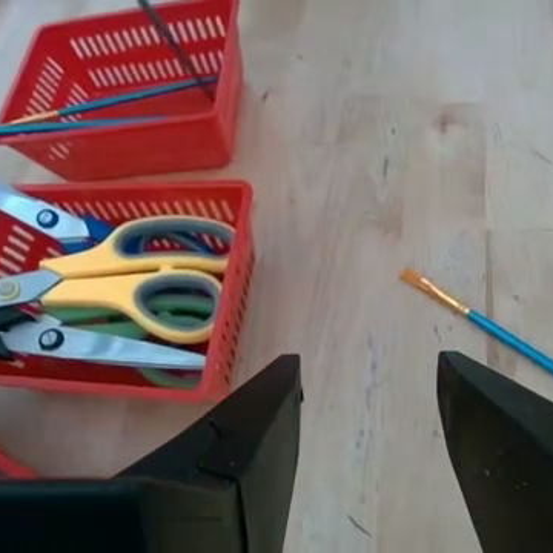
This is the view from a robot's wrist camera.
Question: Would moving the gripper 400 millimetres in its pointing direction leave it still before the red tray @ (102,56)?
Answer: No

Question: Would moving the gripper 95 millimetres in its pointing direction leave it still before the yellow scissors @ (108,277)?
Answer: Yes

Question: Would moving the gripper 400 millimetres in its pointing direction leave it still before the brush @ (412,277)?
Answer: No

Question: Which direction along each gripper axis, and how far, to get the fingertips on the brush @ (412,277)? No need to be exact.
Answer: In the gripper frame, the offset from the fingertips to the brush @ (412,277) is 4 centimetres to the right, 4 centimetres down and 16 centimetres forward.

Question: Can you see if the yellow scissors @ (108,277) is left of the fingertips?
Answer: Yes

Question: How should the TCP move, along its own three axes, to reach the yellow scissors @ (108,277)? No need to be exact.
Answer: Shift 12 centimetres to the left, 3 centimetres down and 14 centimetres forward.

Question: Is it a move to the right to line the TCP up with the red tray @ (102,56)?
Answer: No

